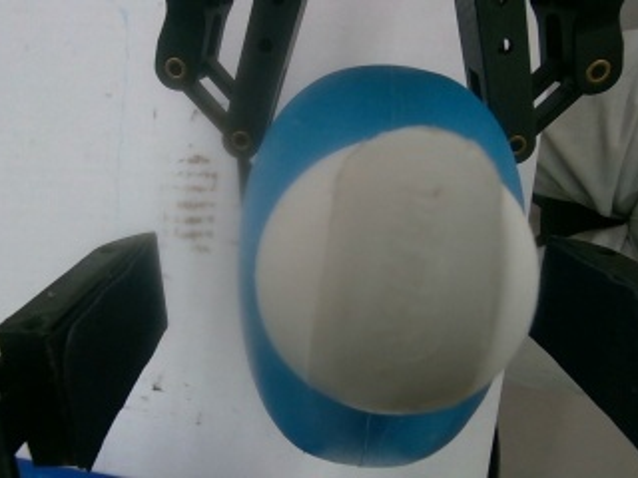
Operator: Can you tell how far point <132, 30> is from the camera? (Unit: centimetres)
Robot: Somewhere near 31.3 cm.
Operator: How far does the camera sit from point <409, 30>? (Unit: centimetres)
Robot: Roughly 30.0 cm from the viewpoint.
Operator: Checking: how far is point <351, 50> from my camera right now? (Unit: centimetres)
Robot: I'd estimate 30.4 cm.
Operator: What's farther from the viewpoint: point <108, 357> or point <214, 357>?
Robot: The more distant is point <214, 357>.
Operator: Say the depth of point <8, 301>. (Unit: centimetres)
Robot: The depth is 33.8 cm.
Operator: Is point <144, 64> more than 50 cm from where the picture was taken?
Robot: No
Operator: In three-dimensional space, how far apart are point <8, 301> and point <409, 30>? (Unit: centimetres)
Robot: Approximately 36.9 cm.
